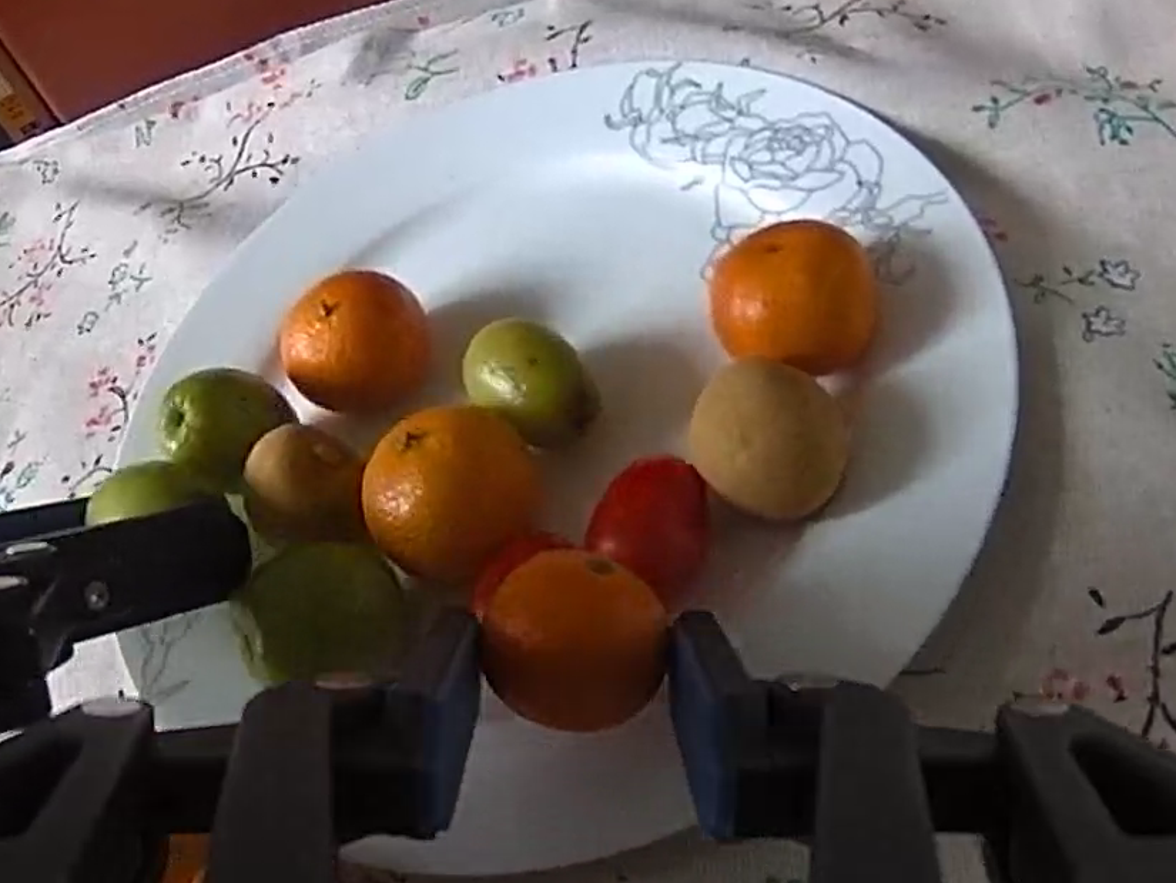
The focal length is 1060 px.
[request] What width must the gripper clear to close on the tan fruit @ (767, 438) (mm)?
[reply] I'd estimate 29 millimeters.
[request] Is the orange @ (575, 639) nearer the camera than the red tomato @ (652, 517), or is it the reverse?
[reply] That would be the orange.
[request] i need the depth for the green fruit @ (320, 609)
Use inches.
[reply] Looks like 7 inches.
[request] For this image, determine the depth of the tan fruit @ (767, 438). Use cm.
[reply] Around 18 centimeters.
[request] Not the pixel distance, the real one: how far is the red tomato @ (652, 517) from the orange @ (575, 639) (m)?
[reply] roughly 0.05 meters
